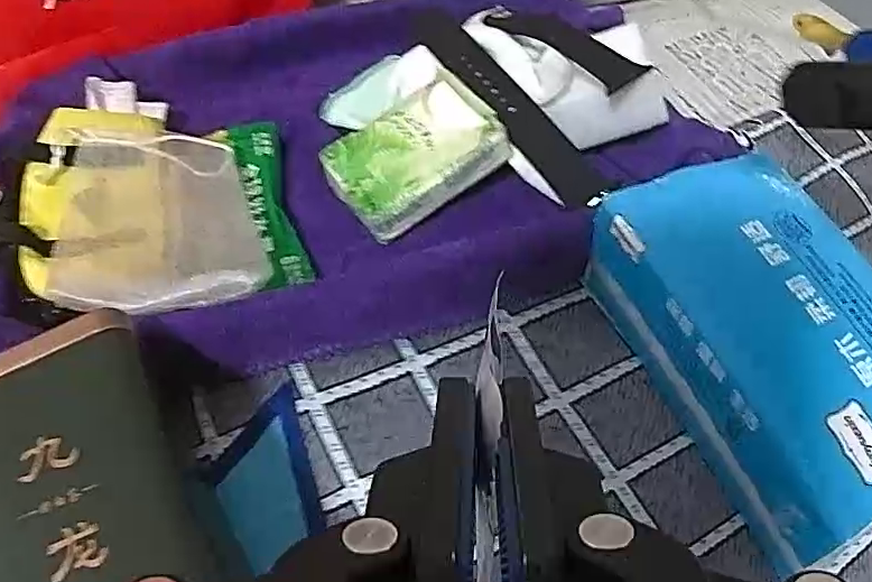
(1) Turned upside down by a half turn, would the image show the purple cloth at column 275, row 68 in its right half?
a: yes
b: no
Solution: a
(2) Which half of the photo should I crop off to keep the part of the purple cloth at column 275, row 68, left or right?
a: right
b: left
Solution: a
